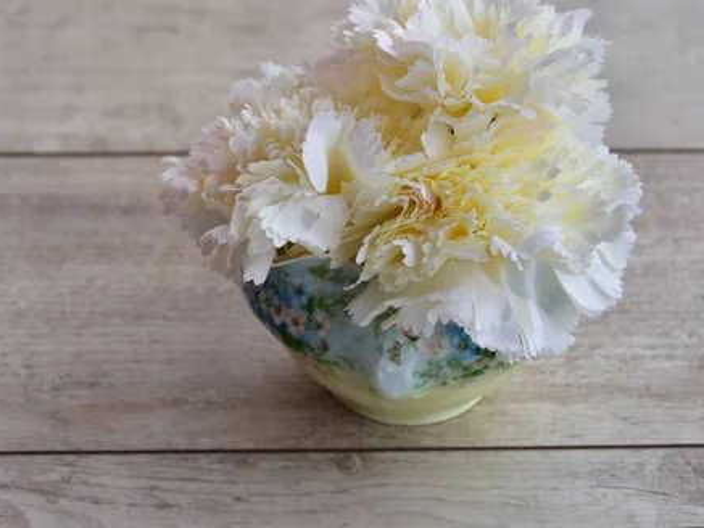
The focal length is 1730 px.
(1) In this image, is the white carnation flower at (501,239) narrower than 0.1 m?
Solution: yes
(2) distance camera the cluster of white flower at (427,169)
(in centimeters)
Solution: Depth: 43.0 cm.
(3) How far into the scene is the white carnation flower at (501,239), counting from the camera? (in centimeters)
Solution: 42.5 cm from the camera.
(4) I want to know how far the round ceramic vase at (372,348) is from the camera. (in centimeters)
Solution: Roughly 45.7 cm.
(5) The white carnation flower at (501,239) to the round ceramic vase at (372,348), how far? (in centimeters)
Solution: roughly 5.2 cm
